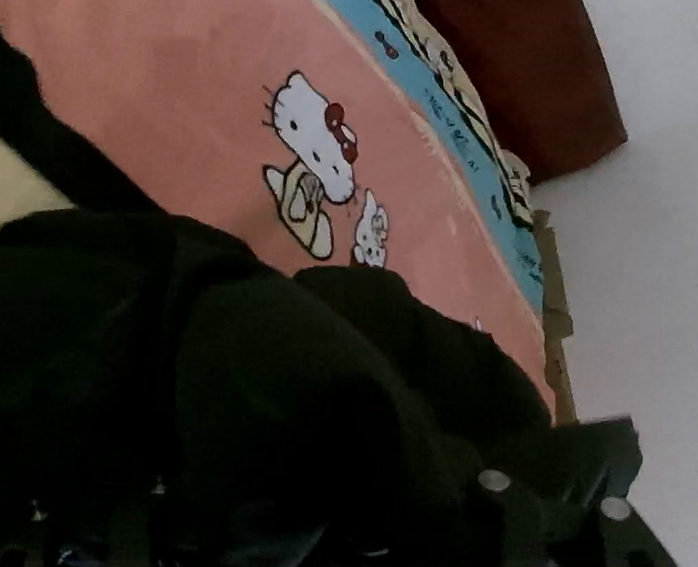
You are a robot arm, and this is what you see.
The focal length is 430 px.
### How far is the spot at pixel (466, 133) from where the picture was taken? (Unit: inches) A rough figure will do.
The depth is 40 inches.

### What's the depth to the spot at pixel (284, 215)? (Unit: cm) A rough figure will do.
Close to 34 centimeters.

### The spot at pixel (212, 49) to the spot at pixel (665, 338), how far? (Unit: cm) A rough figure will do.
Around 127 centimeters, point to point.

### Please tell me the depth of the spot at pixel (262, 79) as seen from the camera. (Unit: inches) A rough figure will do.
The depth is 14 inches.

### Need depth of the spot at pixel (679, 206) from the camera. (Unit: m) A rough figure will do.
1.14 meters from the camera.

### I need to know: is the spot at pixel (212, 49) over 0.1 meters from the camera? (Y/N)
Y

